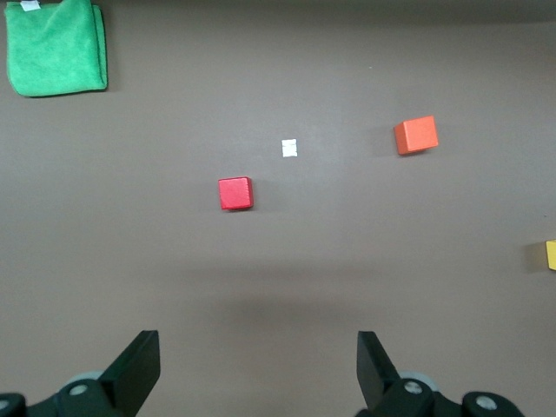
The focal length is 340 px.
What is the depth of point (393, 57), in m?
0.571
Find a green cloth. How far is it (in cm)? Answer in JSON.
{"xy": [56, 48], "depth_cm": 57.1}
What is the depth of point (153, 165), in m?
0.593
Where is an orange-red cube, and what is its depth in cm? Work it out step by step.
Pixel: (416, 135)
Edges: (412, 119), (419, 151)
Size in the image = √((419 - 412)² + (151 - 119)²) = 33 px
Actual size ≈ 5.1 cm
Distance from the camera = focal length · actual size / size in the image = 340 · 5.1 / 33 = 52.5 cm
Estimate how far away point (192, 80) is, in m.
0.582
